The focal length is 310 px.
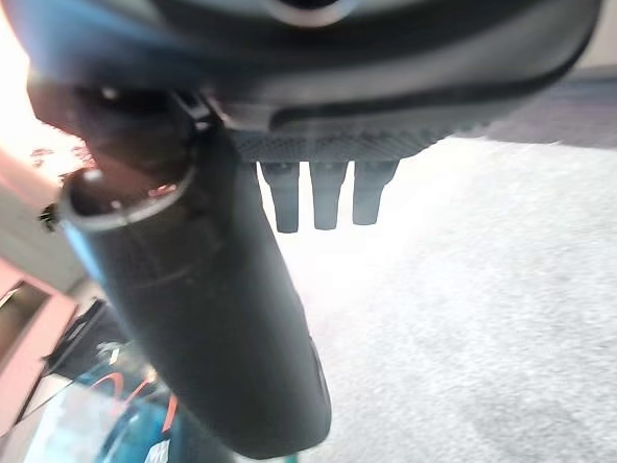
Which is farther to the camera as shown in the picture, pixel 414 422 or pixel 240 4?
pixel 414 422

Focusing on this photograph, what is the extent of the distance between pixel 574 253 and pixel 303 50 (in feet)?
1.870

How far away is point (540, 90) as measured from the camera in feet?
0.171

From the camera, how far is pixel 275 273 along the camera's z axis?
65mm

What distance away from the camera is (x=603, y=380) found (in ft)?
1.143

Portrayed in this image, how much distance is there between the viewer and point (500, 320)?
46.5 centimetres

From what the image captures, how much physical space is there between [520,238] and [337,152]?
1.910ft

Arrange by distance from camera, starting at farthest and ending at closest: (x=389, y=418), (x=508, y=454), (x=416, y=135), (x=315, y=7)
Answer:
(x=389, y=418), (x=508, y=454), (x=416, y=135), (x=315, y=7)

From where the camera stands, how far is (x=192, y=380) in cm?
6.3

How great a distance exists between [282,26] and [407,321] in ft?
1.926

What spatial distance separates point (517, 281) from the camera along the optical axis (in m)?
0.490

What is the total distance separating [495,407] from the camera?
1.304 ft

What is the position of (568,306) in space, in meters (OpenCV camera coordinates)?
(0.342, 0.099, 0.422)

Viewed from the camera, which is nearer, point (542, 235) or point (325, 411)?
point (325, 411)

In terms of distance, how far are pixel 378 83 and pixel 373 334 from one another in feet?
1.973

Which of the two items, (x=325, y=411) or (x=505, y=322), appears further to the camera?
(x=505, y=322)

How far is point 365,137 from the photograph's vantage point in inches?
2.52

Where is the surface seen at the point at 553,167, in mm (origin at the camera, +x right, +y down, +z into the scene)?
(450, -117, 602)

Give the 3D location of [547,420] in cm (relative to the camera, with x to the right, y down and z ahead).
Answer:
(27.4, 21.7, 35.7)

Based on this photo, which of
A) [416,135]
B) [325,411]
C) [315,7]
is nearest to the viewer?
[315,7]

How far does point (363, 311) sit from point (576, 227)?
0.376 meters

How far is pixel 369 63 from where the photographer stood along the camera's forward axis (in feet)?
0.150

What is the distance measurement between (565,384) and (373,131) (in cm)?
46.6
